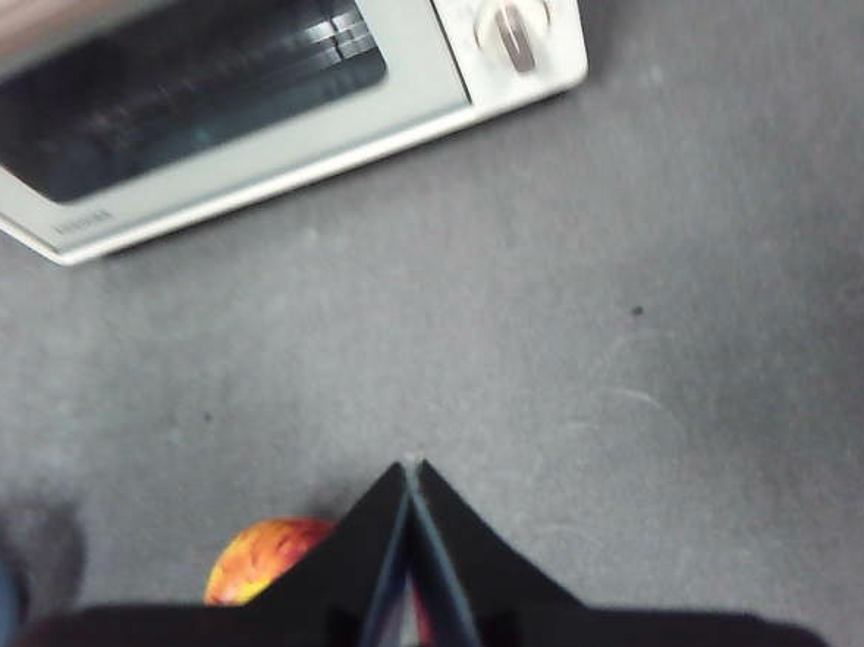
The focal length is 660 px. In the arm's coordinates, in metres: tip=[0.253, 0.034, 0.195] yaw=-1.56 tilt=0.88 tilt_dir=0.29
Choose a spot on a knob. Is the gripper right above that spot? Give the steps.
Knob: pixel (511, 25)
Where the gripper would land: (546, 590)
Error right in the image ≈ 0.018 m (as if seen from straight overhead; perspective puts the point's pixel left of the landing spot)
Error up in the image ≈ 0.246 m
Image right, in the arm's axes = (cos(yaw), sin(yaw)) = (cos(-1.56), sin(-1.56)) = (0.011, -1.000)
Image up, in the arm's axes = (-sin(yaw), cos(yaw)) = (1.000, 0.011)
Move = error right × image right + error up × image up = 0.018 × (0.011, -1.000) + 0.246 × (1.000, 0.011) = (0.246, -0.015) m
New position = tip + move = (0.253, 0.034) + (0.246, -0.015) = (0.499, 0.019) m
Length of the move = √(0.246² + (-0.015)²) = 0.246 m
Lined up (within 0.02 m)? 0.246 ≥ 0.02, so no
